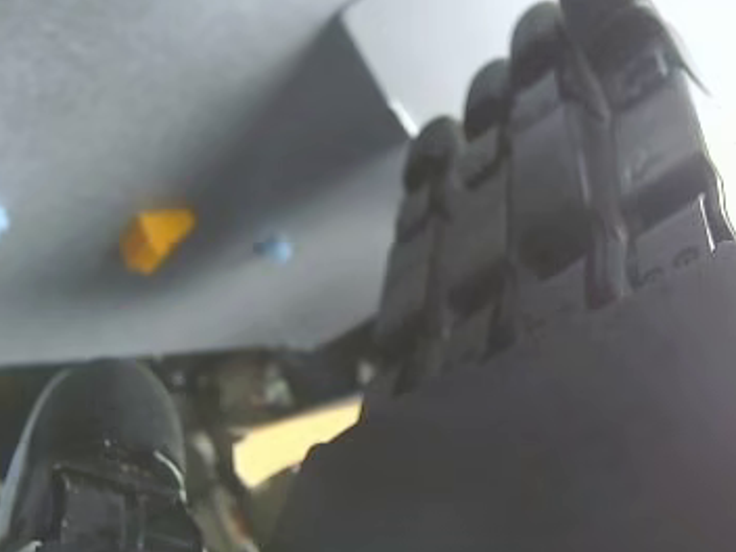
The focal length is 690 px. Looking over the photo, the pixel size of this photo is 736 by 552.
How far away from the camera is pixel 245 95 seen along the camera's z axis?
0.322 m

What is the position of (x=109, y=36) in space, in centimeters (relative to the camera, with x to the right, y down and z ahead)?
(-9.1, -8.5, 25.1)

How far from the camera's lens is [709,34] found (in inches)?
9.10

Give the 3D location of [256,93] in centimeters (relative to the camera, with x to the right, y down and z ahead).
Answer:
(-5.2, -8.6, 32.4)

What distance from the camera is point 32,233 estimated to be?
0.352 m

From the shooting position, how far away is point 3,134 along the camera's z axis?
10.84 inches

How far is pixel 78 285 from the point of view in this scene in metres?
0.431

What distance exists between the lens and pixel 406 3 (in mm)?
279

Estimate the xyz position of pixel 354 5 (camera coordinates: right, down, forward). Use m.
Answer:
(-0.006, -0.115, 0.288)

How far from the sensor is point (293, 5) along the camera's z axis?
277 mm

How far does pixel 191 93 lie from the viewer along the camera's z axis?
0.302 m

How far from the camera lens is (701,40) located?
0.232m
